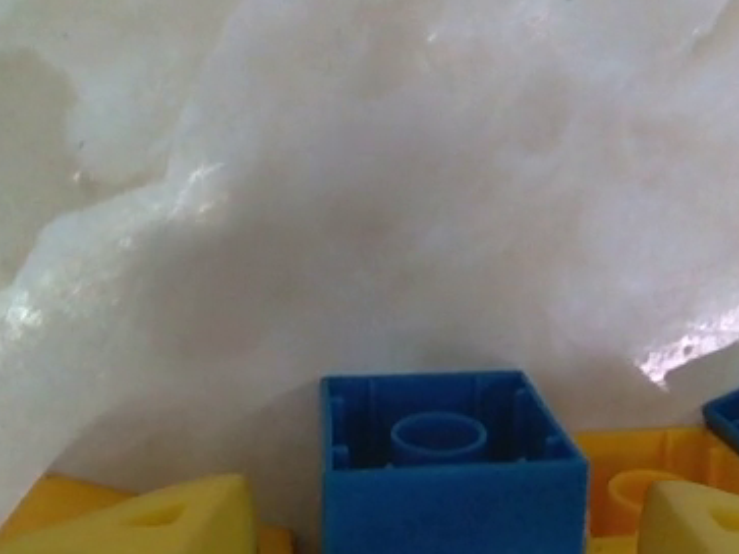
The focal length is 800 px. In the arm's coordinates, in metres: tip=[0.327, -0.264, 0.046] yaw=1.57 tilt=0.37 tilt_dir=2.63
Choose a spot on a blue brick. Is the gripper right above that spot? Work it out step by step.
Blue brick: pixel (452, 473)
Spot straight below the gripper: (449, 519)
Offset right in the image ~ 0.001 m
Offset up in the image ~ 0.006 m
Image right, in the arm's axes = (cos(yaw), sin(yaw)) = (cos(1.57), sin(1.57)) = (0.001, 1.000)
Image up, in the arm's axes = (-sin(yaw), cos(yaw)) = (-1.000, 0.001)
Move = offset right * image right + offset up * image up = 0.001 * (0.001, 1.000) + 0.006 * (-1.000, 0.001) = (-0.006, 0.001) m
New position = tip + move = (0.327, -0.264) + (-0.006, 0.001) = (0.321, -0.263) m
Distance to move = sqrt((-0.006)**2 + 0.001**2) = 0.006 m
Lined up (within 0.02 m)? 0.006 < 0.02, so yes
